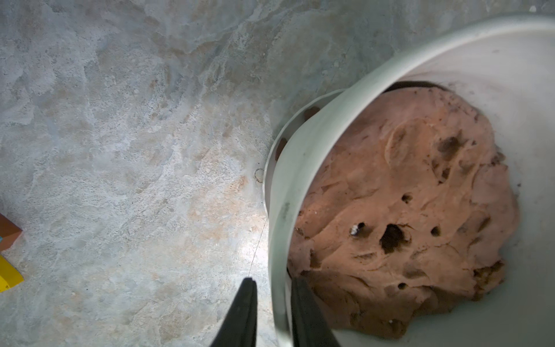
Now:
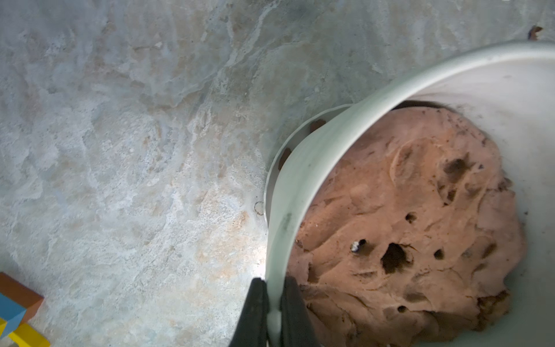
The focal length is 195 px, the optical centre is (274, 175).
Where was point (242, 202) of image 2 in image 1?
[243, 166]
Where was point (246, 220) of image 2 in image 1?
[244, 185]
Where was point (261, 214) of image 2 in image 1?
[260, 182]
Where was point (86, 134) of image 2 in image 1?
[89, 64]
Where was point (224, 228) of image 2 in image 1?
[221, 189]
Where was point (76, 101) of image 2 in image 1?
[82, 26]
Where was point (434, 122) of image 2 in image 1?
moved
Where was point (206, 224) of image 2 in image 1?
[203, 182]
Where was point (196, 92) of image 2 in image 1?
[213, 42]
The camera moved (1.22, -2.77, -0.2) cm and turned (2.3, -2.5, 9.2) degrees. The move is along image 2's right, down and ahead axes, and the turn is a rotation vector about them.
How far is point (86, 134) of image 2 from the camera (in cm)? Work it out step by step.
Match in image 1: (89, 64)
Lens distortion: small, but non-square pixels can throw off triangulation
Estimated depth ~ 24.0 cm
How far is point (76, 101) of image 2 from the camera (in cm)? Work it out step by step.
Match in image 1: (82, 26)
Lens distortion: small, but non-square pixels can throw off triangulation
Estimated depth ~ 23.5 cm
